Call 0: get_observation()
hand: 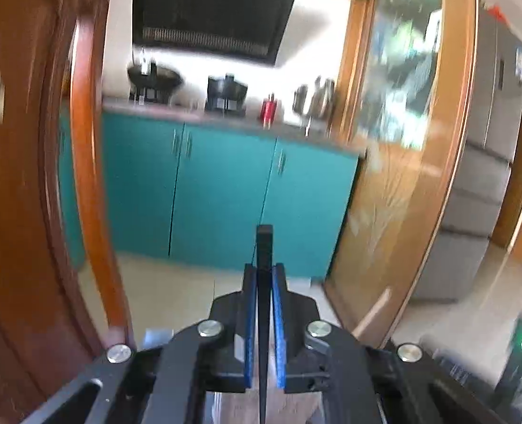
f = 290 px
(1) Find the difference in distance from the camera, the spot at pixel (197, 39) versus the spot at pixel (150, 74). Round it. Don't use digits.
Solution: Twenty-three centimetres.
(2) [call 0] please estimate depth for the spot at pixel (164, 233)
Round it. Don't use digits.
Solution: One hundred thirty-five centimetres.
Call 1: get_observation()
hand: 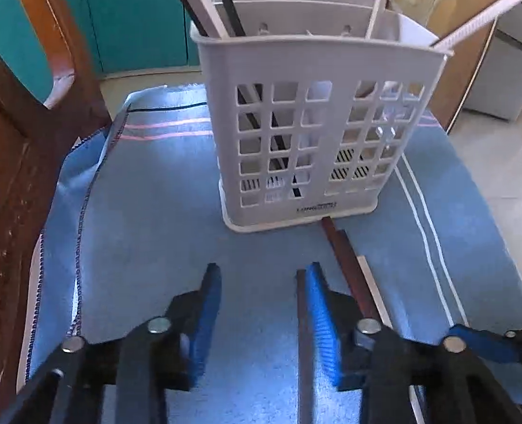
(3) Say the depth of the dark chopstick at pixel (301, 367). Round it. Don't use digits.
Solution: Seventeen centimetres.
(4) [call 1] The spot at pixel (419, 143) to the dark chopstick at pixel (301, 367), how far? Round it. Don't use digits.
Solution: Twenty-five centimetres.
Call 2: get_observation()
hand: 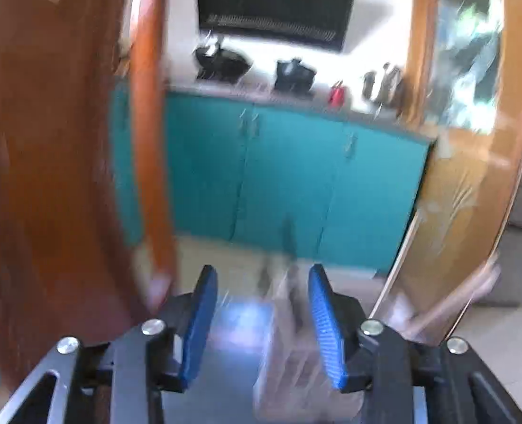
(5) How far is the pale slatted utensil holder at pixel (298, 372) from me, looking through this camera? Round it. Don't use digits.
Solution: Twenty-seven centimetres.
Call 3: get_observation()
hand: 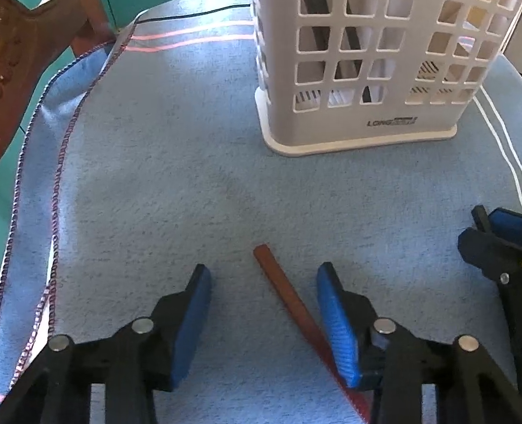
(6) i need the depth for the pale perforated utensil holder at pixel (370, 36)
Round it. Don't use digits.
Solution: Ten centimetres.
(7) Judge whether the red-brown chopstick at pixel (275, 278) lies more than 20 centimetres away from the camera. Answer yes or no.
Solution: No.
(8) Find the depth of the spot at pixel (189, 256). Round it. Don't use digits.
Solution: Thirteen centimetres.
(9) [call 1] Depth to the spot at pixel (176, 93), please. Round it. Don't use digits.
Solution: Twenty-nine centimetres.
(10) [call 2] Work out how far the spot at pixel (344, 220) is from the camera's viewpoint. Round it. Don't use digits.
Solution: One hundred thirty-six centimetres.
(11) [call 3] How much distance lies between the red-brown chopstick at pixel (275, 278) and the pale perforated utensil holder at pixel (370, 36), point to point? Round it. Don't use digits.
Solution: Eleven centimetres.
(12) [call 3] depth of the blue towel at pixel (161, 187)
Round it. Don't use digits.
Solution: Fourteen centimetres.
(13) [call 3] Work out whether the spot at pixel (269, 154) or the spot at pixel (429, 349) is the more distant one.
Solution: The spot at pixel (269, 154).
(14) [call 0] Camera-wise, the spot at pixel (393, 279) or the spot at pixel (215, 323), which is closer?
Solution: The spot at pixel (215, 323).
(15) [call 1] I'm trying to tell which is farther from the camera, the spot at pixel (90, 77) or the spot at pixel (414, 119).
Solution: The spot at pixel (90, 77).
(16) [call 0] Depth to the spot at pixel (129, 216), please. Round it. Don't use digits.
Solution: One hundred thirty centimetres.
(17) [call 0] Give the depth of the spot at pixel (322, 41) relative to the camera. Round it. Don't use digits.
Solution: One hundred sixty centimetres.
